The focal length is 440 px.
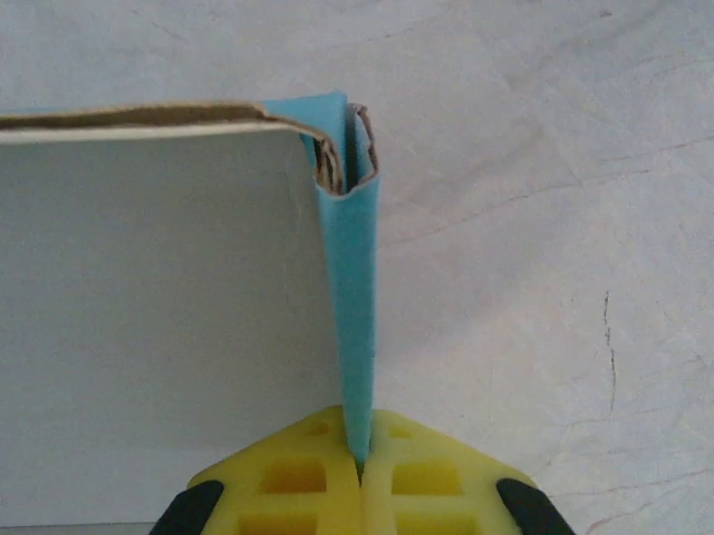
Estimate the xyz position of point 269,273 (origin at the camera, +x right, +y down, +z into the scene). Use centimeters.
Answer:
(-2.9, 0.2, 15.6)

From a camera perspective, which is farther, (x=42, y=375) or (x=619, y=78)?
(x=619, y=78)

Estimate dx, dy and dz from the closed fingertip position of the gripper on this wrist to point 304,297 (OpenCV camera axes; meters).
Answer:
(-0.019, -0.025, 0.064)

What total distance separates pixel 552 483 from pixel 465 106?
0.145 m

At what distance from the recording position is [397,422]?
0.083m

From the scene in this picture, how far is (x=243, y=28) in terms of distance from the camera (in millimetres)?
159

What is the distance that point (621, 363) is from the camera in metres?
0.167

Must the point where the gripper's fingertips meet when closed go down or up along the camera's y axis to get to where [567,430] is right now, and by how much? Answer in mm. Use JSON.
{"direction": "down", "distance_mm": 26}

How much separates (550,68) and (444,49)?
0.043 m

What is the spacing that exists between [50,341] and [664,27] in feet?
0.852

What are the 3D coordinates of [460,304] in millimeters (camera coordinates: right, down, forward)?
(40, 13, 162)

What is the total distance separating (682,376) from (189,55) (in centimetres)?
22.2

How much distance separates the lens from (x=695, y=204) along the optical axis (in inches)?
6.79

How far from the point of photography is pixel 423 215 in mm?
162

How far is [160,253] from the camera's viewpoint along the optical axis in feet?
0.499

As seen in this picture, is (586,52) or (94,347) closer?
(94,347)

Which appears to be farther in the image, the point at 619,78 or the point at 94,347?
the point at 619,78

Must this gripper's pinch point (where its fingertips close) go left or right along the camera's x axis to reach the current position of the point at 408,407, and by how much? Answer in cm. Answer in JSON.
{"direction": "right", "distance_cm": 1.9}

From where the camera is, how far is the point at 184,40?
15.6 cm

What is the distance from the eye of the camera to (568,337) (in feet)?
0.543

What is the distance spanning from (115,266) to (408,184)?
0.354ft

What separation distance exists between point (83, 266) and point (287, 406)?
0.086 m

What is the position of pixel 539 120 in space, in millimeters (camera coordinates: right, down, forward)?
(72, -57, 168)

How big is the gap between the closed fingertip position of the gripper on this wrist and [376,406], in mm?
67

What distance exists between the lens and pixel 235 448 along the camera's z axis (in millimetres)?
153
